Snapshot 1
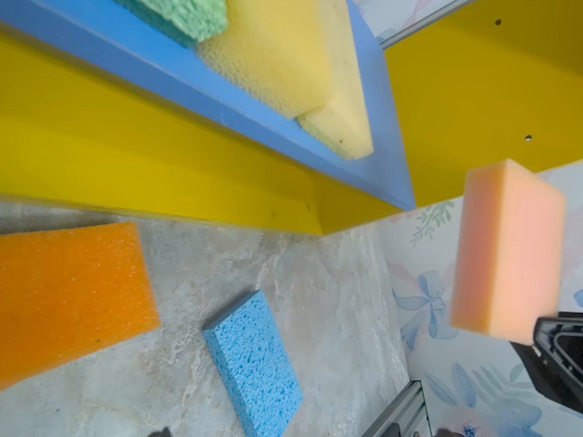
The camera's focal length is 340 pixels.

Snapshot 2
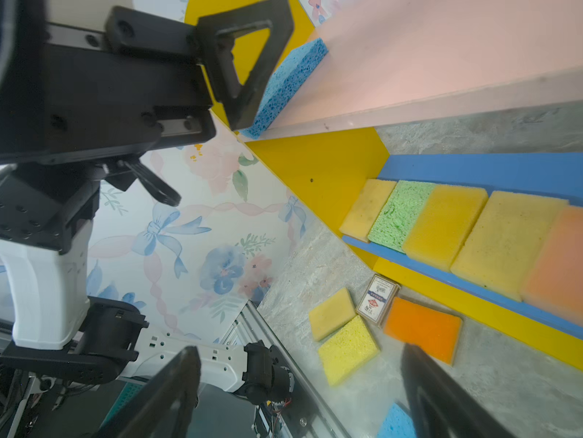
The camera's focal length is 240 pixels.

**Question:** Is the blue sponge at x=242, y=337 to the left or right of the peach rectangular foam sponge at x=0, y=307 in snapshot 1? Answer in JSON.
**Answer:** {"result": "right"}

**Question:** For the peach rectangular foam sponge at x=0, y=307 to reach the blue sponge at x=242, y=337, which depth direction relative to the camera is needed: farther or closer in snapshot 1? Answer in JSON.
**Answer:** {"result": "farther"}

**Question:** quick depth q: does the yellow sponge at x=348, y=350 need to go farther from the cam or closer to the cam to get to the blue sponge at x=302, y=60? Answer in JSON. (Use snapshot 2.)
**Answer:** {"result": "closer"}

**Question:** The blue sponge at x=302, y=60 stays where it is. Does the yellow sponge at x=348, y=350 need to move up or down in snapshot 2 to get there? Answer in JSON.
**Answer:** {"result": "up"}

